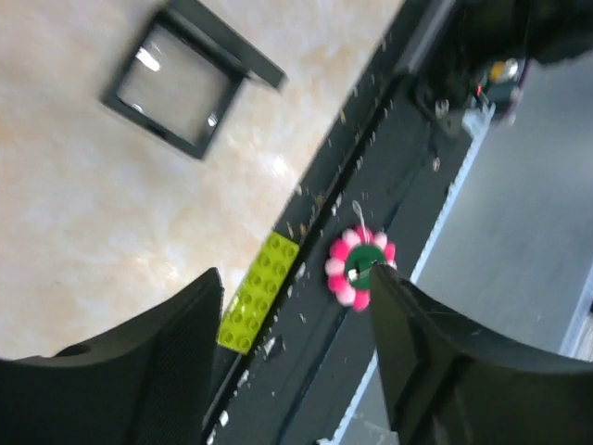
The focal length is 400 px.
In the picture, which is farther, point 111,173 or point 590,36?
point 590,36

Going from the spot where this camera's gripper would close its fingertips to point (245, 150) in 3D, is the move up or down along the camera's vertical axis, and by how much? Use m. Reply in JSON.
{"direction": "up", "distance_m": 0.071}

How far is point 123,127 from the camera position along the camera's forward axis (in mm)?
246

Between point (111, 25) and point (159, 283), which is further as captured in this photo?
point (159, 283)

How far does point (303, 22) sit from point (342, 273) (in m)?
0.199

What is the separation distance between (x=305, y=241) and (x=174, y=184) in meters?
0.120

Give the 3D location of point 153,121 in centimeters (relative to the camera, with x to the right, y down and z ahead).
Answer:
(-8.8, -6.2, 24.7)

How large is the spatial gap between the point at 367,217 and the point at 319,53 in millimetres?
142

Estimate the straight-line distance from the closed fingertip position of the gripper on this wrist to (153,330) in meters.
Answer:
0.071

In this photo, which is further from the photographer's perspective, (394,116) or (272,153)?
(394,116)

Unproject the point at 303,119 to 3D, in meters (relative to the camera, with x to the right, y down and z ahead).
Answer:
(0.005, -0.081, 0.313)

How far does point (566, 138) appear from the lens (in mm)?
519

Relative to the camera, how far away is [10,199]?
220 millimetres

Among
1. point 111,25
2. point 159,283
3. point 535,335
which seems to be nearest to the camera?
point 111,25

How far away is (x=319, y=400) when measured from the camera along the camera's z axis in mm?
344

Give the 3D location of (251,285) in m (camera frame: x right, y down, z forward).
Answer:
(-0.035, 0.048, 0.310)

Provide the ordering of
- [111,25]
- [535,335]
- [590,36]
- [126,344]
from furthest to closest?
1. [535,335]
2. [590,36]
3. [111,25]
4. [126,344]

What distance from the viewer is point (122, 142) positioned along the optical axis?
0.247m

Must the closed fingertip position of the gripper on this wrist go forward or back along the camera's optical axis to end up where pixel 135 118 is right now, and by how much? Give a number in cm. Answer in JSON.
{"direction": "forward", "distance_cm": 9.2}

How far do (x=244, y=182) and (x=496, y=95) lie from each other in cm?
30.7

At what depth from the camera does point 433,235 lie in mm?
399

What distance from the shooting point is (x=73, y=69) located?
22.9 centimetres

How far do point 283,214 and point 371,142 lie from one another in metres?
0.102

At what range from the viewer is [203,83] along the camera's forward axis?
0.882 ft

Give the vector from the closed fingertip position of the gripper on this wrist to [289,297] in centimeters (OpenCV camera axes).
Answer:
(-0.7, 4.1, 17.3)

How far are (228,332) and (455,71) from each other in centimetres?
31.7

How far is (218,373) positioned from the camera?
0.306 metres
